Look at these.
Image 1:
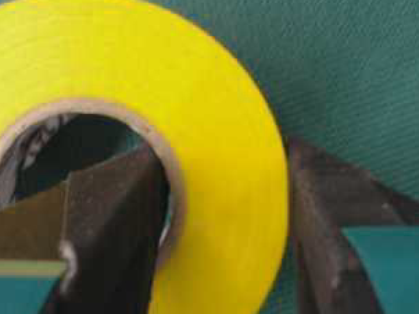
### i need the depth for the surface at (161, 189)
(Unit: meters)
around 0.136 metres

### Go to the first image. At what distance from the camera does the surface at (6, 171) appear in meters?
around 0.139 metres

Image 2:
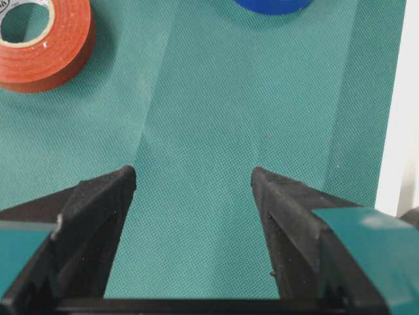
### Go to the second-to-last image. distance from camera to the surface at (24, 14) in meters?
around 0.134 metres

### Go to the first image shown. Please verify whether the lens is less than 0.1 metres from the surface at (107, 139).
no

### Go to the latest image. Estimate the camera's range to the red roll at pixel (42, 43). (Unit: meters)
around 0.222 metres

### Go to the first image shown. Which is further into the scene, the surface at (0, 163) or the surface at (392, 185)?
the surface at (392, 185)

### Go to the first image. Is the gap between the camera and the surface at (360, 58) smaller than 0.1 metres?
no

